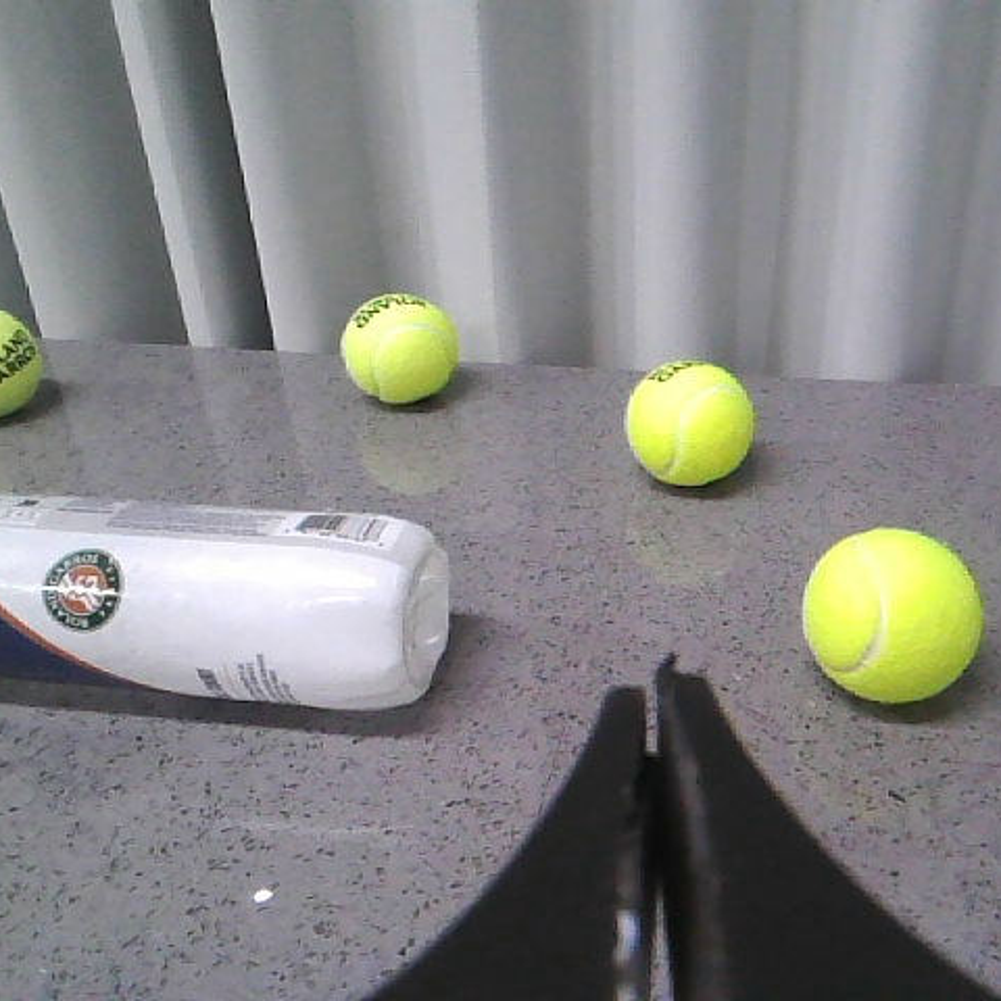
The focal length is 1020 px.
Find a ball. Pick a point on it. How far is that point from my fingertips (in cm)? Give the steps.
Where the fingertips would meet: pixel (660, 756), depth ≈ 11.7 cm
Ball: pixel (893, 614), depth ≈ 36.5 cm
Ahead = object depth − fingertip depth = 36.5 − 11.7 = 24.8 cm
Right of the fingertips ≈ 8.5 cm
Down from the fingertips ≈ 1.6 cm
Straight-line distance = √(ahead² + right² + down²) = √(24.8² + 8.5² + 1.6²) = 26.3 cm
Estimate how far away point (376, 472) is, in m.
0.567
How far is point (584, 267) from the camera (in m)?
0.693
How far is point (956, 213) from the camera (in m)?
0.638
